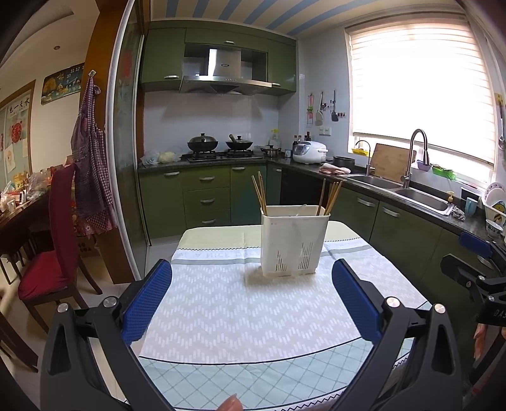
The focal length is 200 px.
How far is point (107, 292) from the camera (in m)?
1.111
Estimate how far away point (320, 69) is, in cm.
168.2
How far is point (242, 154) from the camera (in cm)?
208.9
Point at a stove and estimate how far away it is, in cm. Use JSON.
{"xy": [209, 156], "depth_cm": 195.1}
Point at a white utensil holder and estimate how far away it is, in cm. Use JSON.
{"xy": [292, 230], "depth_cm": 38.9}
